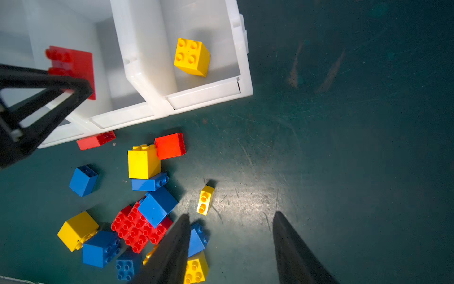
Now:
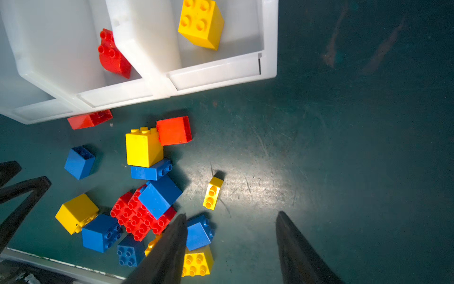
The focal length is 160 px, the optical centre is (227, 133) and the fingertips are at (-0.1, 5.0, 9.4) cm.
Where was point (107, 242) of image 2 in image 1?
[107, 256]
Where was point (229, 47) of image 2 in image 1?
[215, 74]
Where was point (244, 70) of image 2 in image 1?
[227, 91]
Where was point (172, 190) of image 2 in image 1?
[169, 199]
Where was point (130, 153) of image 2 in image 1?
[131, 167]
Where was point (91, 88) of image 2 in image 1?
[102, 112]
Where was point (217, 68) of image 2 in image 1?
[206, 90]
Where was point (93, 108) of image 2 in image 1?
[102, 129]
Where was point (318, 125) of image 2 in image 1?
[290, 134]
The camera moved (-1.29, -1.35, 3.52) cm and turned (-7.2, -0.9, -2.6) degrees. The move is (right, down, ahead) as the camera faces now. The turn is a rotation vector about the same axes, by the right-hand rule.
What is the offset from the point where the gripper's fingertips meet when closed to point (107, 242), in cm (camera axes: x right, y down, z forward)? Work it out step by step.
Match in image 1: (107, 256)
Lens distortion: small
With the camera's turn undone = (107, 256) rotated by (7.2, 0.9, 2.6) degrees = (116, 221)
Shift in y = 221 - 242 = -21 px
Pixels from centre = 221 - 133 = 88 px
Depth = (focal length * move down - pixels from centre * move ahead) / shift = (160 * (-1.35) - 88 * 3.52) / (-21) = (-216 - 309.76) / (-21) = -525.76 / (-21) = 25.0 cm
Right of the camera ≈ -18.9 cm
Down from the camera ≈ 16.1 cm
From the fingertips = (right, down, depth) - fingertips = (-18.9, 16.1, 25.0) - (-0.1, 5.0, 9.4) = (-18.8, 11.1, 15.6) cm
Would the fingertips close on that exact spot? no
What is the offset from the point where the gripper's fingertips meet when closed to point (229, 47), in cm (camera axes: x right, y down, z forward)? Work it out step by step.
Match in image 1: (215, 74)
Lens distortion: small
With the camera's turn undone = (215, 74) rotated by (7.2, 0.9, 2.6) degrees = (220, 50)
Shift in x = 220 - 229 = -9 px, too small to triangulate
Estimated depth ≈ 18.7 cm
Right of the camera ≈ 0.2 cm
Down from the camera ≈ -9.3 cm
From the fingertips = (right, down, depth) - fingertips = (0.2, -9.3, 18.7) - (-0.1, 5.0, 9.4) = (0.3, -14.3, 9.3) cm
Would the fingertips close on that exact spot? no
